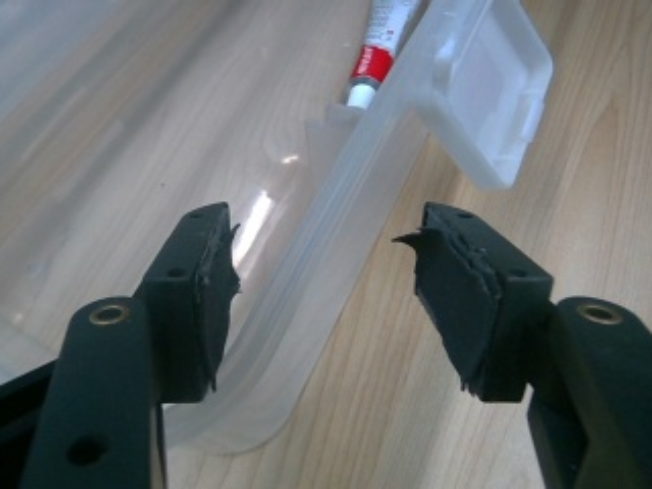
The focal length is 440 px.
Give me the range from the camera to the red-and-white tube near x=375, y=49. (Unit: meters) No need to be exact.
Roughly 0.25 m.
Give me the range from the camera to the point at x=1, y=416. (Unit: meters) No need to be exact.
Roughly 0.06 m.
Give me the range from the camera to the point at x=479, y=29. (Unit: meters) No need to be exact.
Roughly 0.16 m.
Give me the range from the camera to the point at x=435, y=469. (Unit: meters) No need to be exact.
Roughly 0.16 m.
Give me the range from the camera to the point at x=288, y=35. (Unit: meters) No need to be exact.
Roughly 0.29 m.
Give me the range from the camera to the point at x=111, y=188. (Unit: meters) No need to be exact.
Roughly 0.23 m.
